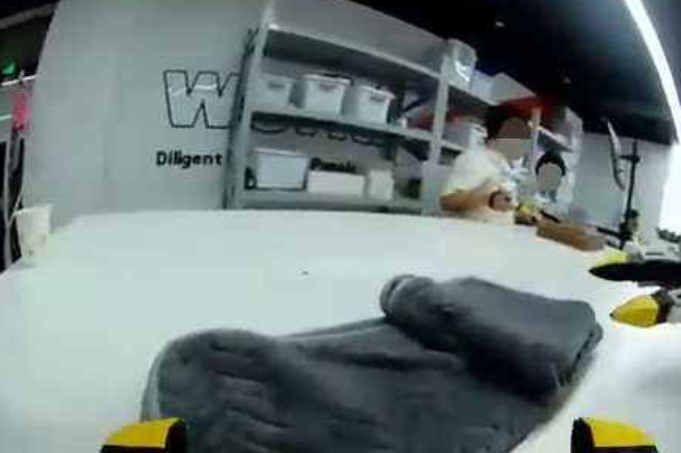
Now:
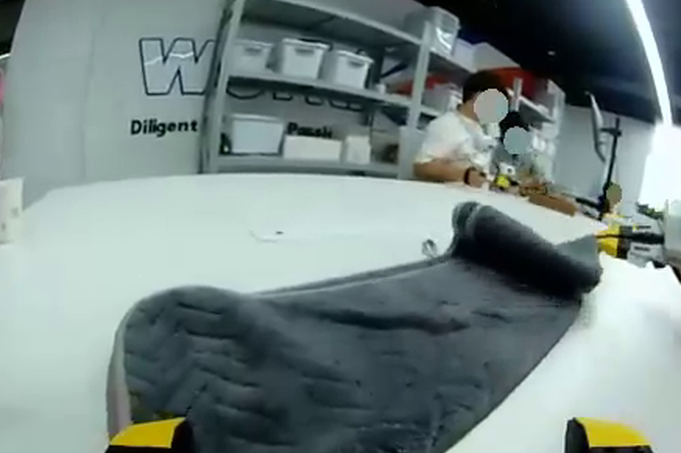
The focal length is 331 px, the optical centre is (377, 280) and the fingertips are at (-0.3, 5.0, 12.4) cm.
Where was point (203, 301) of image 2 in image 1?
[234, 344]
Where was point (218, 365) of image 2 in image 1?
[249, 405]
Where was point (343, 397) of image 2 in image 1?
[369, 438]
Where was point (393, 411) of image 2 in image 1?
[416, 451]
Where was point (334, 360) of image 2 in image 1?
[361, 402]
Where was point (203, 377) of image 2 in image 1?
[234, 416]
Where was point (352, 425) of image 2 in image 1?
out of view
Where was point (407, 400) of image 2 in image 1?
[430, 441]
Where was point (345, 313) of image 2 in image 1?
[372, 356]
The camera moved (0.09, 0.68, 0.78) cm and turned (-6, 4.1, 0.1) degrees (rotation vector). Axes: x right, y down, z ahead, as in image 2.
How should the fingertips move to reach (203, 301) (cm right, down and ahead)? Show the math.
Match in image 1: (234, 344)
Lens distortion: too large to triangulate
Estimated depth ≈ 18.2 cm
Right of the camera ≈ -10.6 cm
Down from the camera ≈ 1.3 cm
Offset = (right, down, depth) - fingertips = (-10.6, 1.3, 18.2) - (-0.3, 5.0, 12.4) = (-10.3, -3.7, 5.8) cm
Between the fingers? no
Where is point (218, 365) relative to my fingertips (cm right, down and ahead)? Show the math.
Match in image 1: (249, 405)
Lens distortion: too large to triangulate
Estimated depth ≈ 15.5 cm
Right of the camera ≈ -8.3 cm
Down from the camera ≈ 4.4 cm
Offset = (right, down, depth) - fingertips = (-8.3, 4.4, 15.5) - (-0.3, 5.0, 12.4) = (-8.0, -0.6, 3.1) cm
Between the fingers? no
